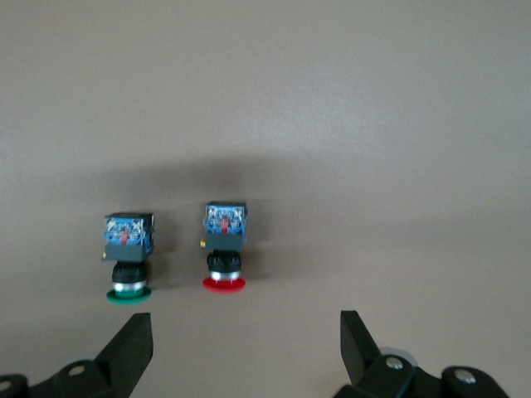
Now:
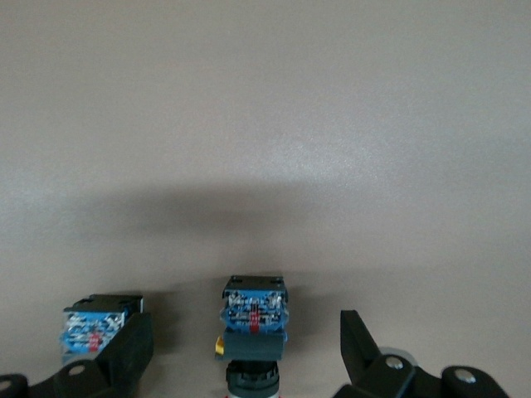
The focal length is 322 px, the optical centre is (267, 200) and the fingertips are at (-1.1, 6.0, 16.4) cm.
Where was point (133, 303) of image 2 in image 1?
[147, 215]
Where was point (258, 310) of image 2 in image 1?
[226, 218]
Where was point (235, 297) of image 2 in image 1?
[212, 210]
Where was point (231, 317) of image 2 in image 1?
[210, 223]
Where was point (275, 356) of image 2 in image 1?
[237, 247]
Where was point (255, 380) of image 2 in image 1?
[224, 262]
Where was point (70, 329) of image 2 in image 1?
[109, 229]
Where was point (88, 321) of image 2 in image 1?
[120, 223]
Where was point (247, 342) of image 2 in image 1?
[220, 239]
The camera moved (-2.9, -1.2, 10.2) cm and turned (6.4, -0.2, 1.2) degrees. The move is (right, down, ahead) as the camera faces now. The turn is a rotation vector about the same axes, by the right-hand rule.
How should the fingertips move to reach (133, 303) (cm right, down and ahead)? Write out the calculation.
Same point in image 1: (147, 215)
Lens distortion: small
With the camera's turn undone = (147, 215) rotated by (-6.4, 0.2, -1.2) degrees = (148, 254)
Disparity in y = 254 - 303 = -49 px
Pixels from centre = 254 - 200 = 54 px
Depth = (focal length * move down - pixels from centre * move ahead) / disparity = (322 * (-1.2) - 54 * 10.2) / (-49) = (-386.4 - 550.8) / (-49) = -937.2 / (-49) = 19.1 cm
Right of the camera = (x - centre x) * depth / focal length = (133 - 267) * 19.1 / 322 = -7.9 cm
Down from the camera = (y - centre y) * depth / focal length = (303 - 200) * 19.1 / 322 = 6.1 cm
Offset = (right, down, depth) - fingertips = (-7.9, 6.1, 19.1) - (-1.1, 6.0, 16.4) = (-6.8, 0.1, 2.7) cm
Between the fingers? no
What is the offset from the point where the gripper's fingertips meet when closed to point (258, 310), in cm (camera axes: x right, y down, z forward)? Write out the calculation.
Same point in image 1: (226, 218)
Lens distortion: small
With the camera's turn undone = (226, 218) rotated by (-6.4, 0.2, -1.2) degrees = (227, 255)
Disparity in y = 255 - 310 = -55 px
Pixels from centre = 255 - 200 = 55 px
Depth = (focal length * move down - pixels from centre * move ahead) / disparity = (322 * (-1.2) - 55 * 10.2) / (-55) = (-386.4 - 561) / (-55) = -947.4 / (-55) = 17.2 cm
Right of the camera = (x - centre x) * depth / focal length = (258 - 267) * 17.2 / 322 = -0.5 cm
Down from the camera = (y - centre y) * depth / focal length = (310 - 200) * 17.2 / 322 = 5.9 cm
Offset = (right, down, depth) - fingertips = (-0.5, 5.9, 17.2) - (-1.1, 6.0, 16.4) = (0.6, -0.1, 0.8) cm
Between the fingers? maybe
